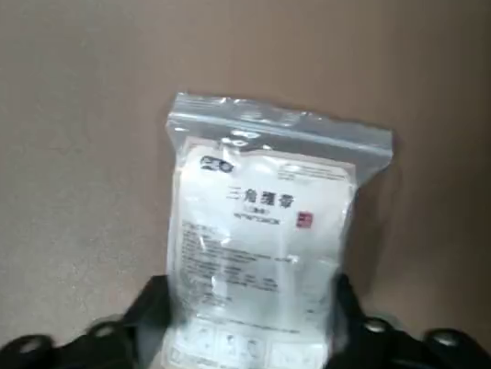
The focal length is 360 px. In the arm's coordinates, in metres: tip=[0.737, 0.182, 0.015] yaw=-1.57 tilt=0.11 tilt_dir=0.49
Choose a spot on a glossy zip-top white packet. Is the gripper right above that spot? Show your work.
Glossy zip-top white packet: at (262, 250)
Where the gripper would land: (252, 284)
Gap right in the image ≈ 0.006 m
Gap up in the image ≈ 0.021 m
Image right, in the arm's axes = (cos(yaw), sin(yaw)) = (cos(-1.57), sin(-1.57)) = (0.001, -1.000)
Image up, in the arm's axes = (-sin(yaw), cos(yaw)) = (1.000, 0.001)
Move = gap right * image right + gap up * image up = 0.006 * (0.001, -1.000) + 0.021 * (1.000, 0.001) = (0.021, -0.006) m
Target = tip + move = (0.737, 0.182) + (0.021, -0.006) = (0.758, 0.176) m
Length of the move = sqrt(0.021^2 + (-0.006)^2) = 0.022 m
Lined up (within 0.02 m)? 0.022 >= 0.02, so no
